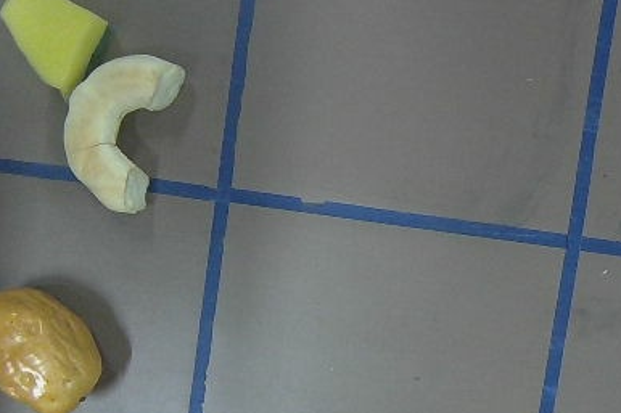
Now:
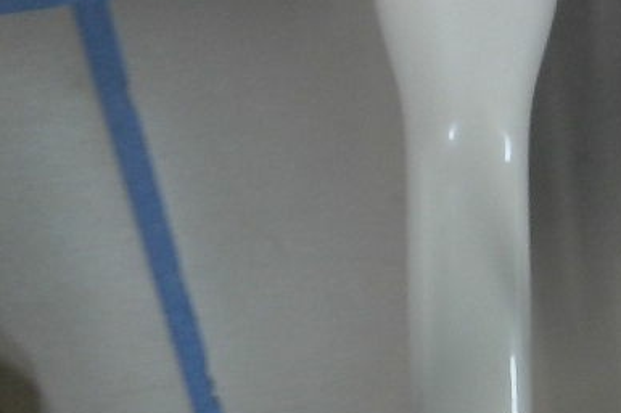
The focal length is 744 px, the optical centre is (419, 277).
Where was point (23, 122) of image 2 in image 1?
[176, 238]
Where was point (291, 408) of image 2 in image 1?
[236, 403]
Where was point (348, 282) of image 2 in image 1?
[283, 349]
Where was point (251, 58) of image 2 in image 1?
[275, 241]
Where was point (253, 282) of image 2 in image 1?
[241, 335]
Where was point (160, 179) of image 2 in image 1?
[220, 277]
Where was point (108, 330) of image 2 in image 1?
[171, 335]
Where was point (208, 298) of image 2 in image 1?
[219, 335]
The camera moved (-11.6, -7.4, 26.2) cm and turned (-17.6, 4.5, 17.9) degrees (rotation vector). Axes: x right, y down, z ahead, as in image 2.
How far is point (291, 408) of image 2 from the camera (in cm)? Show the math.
Same point in image 1: (236, 403)
Lens distortion: small
Without the rotation = (236, 403) rotated by (17.6, -4.5, -17.9) degrees = (189, 236)
Parallax in y = 236 − 408 = -172 px
Pixels from centre = 236 − 277 = -41 px
Depth = (focal length × move down − pixels from centre × move ahead) ÷ parallax = (744 × (-7.4) − (-41) × 26.2) ÷ (-172) = (-5505.6 − (-1074.2)) ÷ (-172) = -4431.4 ÷ (-172) = 25.8 cm
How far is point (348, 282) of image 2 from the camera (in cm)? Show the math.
Same point in image 1: (283, 349)
Lens distortion: small
Without the rotation = (283, 349) rotated by (17.6, -4.5, -17.9) degrees = (214, 170)
Parallax in x = 214 − 348 = -134 px
Pixels from centre = 214 − 419 = -205 px
Depth = (focal length × move right − pixels from centre × move ahead) ÷ parallax = (744 × (-11.6) − (-205) × 26.2) ÷ (-134) = (-8630.4 − (-5371)) ÷ (-134) = -3259.4 ÷ (-134) = 24.3 cm
